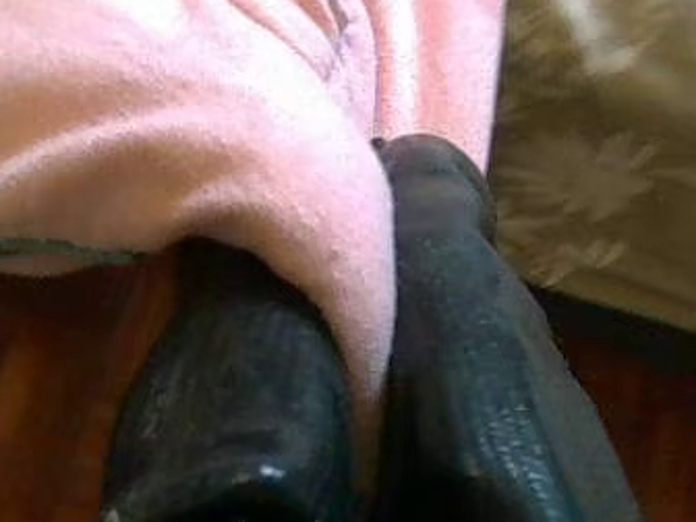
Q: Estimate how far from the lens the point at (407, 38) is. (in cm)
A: Approximately 11.3 cm
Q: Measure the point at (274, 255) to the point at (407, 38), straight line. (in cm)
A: Approximately 6.2 cm
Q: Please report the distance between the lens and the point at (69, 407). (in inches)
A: Approximately 26.9 in
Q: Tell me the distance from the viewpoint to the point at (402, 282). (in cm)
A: Approximately 6.5 cm
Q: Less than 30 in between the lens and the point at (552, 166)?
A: Yep
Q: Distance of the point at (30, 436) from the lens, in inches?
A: Approximately 26.4 in
